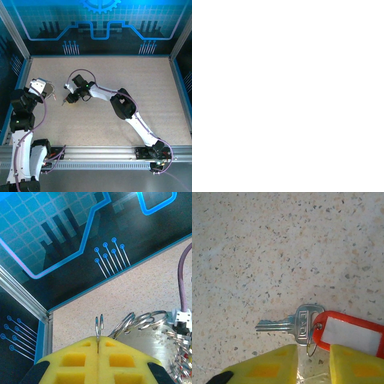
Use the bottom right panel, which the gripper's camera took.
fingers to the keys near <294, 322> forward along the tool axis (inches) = 0.9
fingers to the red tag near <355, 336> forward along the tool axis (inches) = 0.2
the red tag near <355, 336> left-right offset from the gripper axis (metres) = right by 0.023
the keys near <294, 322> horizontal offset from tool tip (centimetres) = left by 1.2
